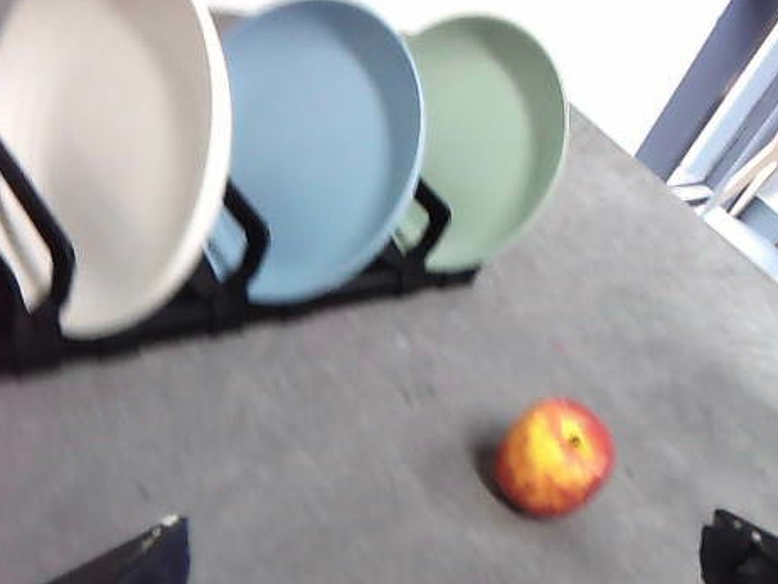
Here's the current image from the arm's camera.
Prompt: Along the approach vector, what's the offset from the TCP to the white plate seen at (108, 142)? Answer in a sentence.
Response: In the gripper's forward direction, the gap from the tips to the white plate seen at (108, 142) measures 350 mm.

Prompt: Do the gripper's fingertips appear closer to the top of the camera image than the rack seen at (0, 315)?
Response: No.

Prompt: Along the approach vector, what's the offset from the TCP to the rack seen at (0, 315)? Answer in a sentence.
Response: In the gripper's forward direction, the gap from the tips to the rack seen at (0, 315) measures 284 mm.

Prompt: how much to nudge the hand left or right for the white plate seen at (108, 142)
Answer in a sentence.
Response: For the fingers to line up with the white plate seen at (108, 142), the hand should shift 197 mm to the left.

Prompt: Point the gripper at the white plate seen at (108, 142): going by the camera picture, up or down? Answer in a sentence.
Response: In the camera picture, the vertical way to aim at the white plate seen at (108, 142) is up.

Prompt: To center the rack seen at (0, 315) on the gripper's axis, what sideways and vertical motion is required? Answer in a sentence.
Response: The in-plane displacement from the gripper axis to the rack seen at (0, 315) amounts to 241 mm to the left and 38 mm down.

